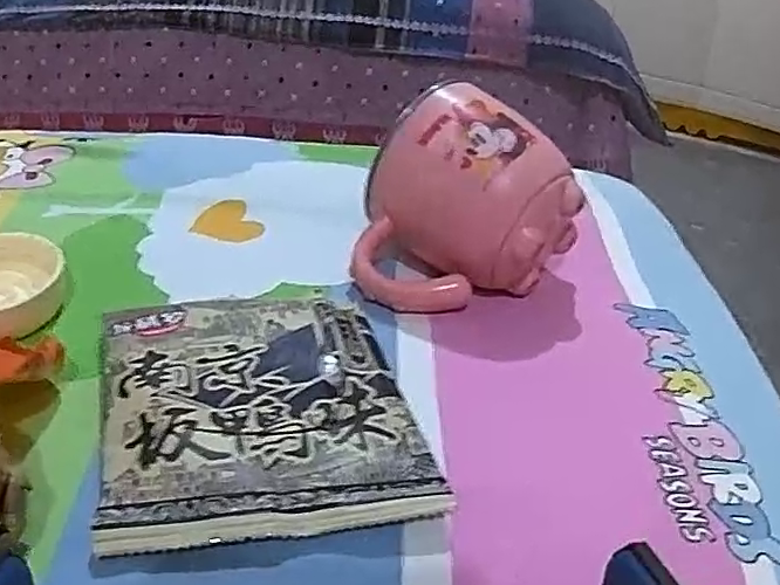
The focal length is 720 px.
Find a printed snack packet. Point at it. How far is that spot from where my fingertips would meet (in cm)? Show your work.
Where the fingertips would meet: pixel (320, 541), depth ≈ 12.9 cm
Printed snack packet: pixel (266, 418), depth ≈ 21.5 cm
Ahead = object depth − fingertip depth = 21.5 − 12.9 = 8.6 cm
Right of the fingertips ≈ -1.5 cm
Down from the fingertips ≈ -1.4 cm
Total distance = √(ahead² + right² + down²) = √(8.6² + (-1.5)² + (-1.4)²) = 8.8 cm
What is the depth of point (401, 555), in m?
0.193
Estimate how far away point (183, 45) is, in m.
0.985
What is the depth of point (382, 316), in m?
0.288
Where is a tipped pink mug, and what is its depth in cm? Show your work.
Position in the image: (471, 207)
Opposite edges: (374, 165), (548, 264)
Span in pixels = √((548 − 374)² + (264 − 165)²) = 200 px
Real span ≈ 8.1 cm
Distance = focal length × real span / span in pixels = 720 × 8.1 / 200 = 29.2 cm
